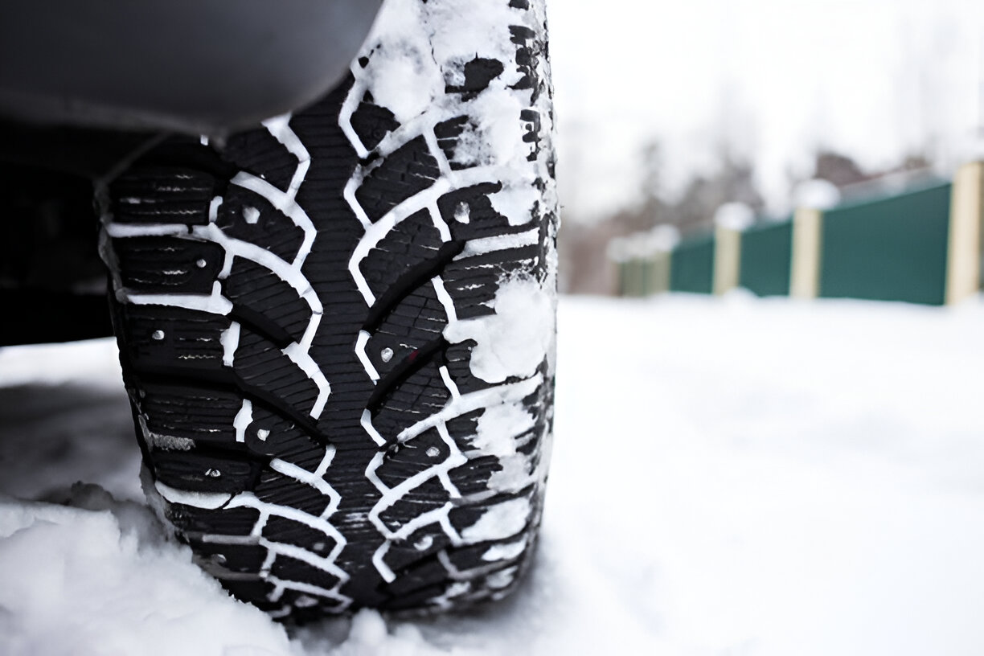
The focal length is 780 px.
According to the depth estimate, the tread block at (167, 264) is 375 mm from the camera.
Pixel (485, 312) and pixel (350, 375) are 74 mm apart.
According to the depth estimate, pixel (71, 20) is 311 mm from the camera.
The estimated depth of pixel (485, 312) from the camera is 393 mm.
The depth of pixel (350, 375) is 389 mm.
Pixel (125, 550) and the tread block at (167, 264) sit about 145 mm from each other.
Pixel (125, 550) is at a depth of 391 mm.
